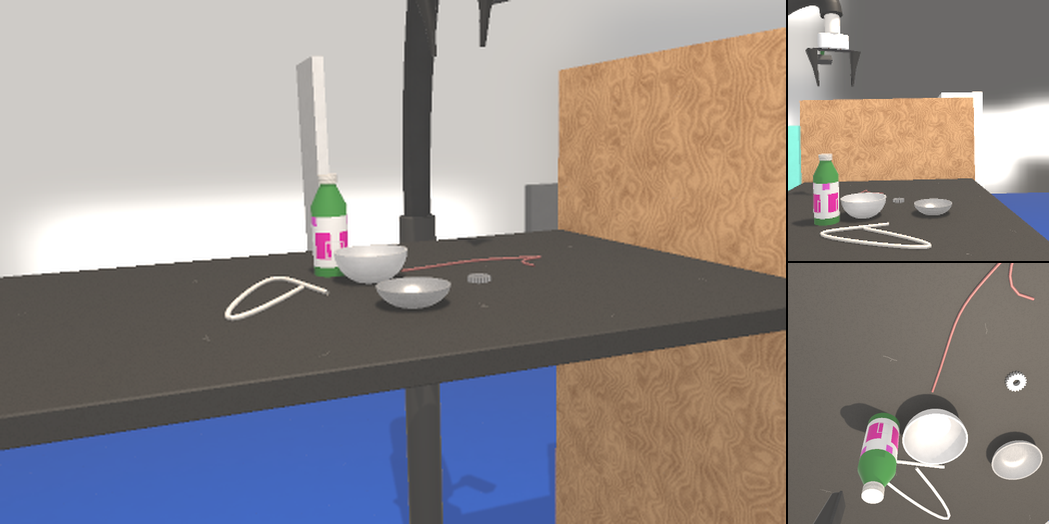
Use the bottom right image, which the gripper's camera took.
[INFO] the bottle at pixel <879, 456> lateral side relative to the gripper: Left.
[INFO] the gear at pixel <1017, 385> left/right of gripper: Right.
[INFO] the bowl at pixel <934, 437> lateral displacement relative to the gripper: Left: 0.3 cm.
[INFO] the bowl at pixel <934, 437> z-depth: 55.8 cm.
[INFO] forward gripper travel left to the bottle at pixel <879, 456>: 23.8 cm.
